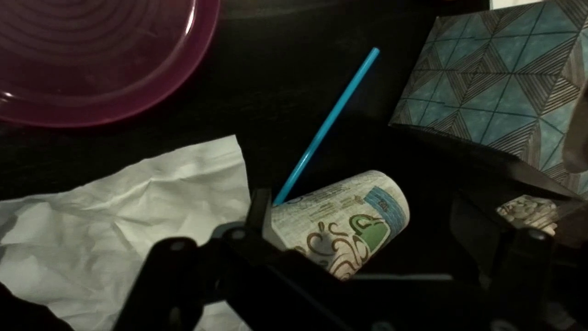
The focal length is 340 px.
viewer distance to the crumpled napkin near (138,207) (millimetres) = 234
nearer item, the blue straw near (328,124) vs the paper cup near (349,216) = paper cup
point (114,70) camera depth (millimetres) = 217
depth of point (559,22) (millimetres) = 211
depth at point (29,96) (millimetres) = 203
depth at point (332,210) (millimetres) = 248
